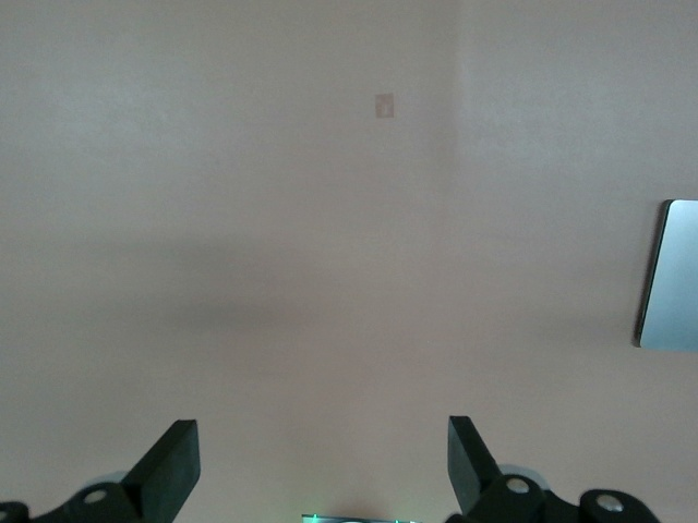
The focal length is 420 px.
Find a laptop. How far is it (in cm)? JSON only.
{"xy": [670, 275], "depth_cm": 57.1}
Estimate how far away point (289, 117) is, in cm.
55.4
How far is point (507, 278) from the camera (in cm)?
58.7
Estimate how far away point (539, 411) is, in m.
0.63
